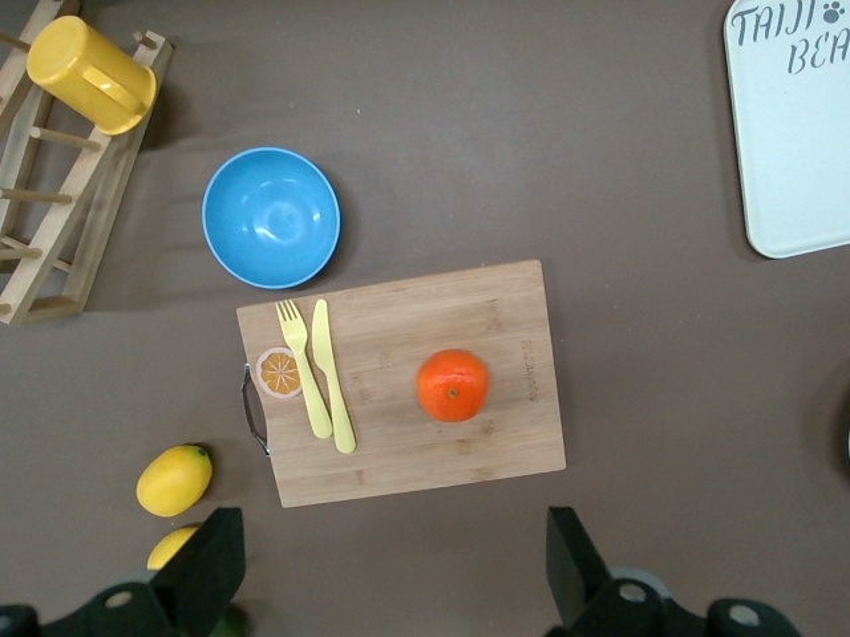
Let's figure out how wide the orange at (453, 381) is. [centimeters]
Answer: 7.0 centimeters
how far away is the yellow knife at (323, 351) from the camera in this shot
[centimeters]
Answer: 55.4 centimeters
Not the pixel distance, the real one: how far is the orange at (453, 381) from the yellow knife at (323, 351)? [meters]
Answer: 0.149 meters
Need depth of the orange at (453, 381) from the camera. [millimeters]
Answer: 503 millimeters
